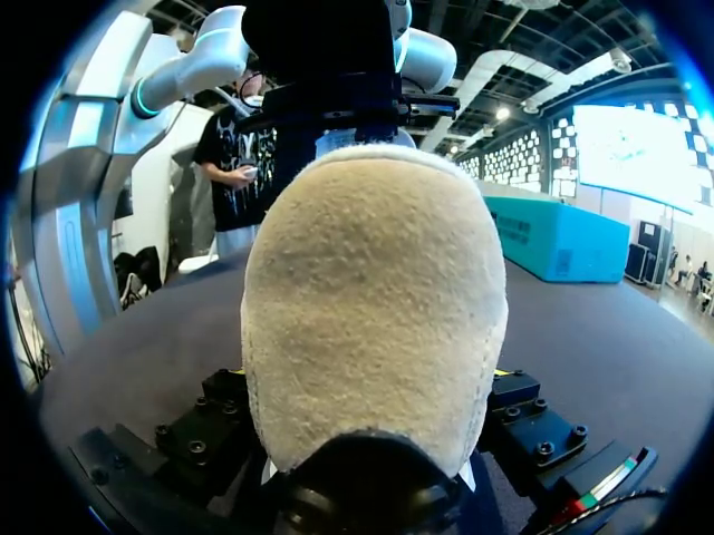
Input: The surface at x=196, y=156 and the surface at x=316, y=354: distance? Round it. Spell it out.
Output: One hundred seventeen centimetres
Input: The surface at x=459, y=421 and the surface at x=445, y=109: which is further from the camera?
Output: The surface at x=445, y=109
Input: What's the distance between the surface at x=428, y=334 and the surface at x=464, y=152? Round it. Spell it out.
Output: Six hundred eighty-eight centimetres
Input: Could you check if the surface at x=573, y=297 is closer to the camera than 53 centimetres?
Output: Yes
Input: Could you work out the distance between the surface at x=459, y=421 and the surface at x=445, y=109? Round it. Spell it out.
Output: Fourteen centimetres
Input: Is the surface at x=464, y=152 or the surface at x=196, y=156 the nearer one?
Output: The surface at x=196, y=156
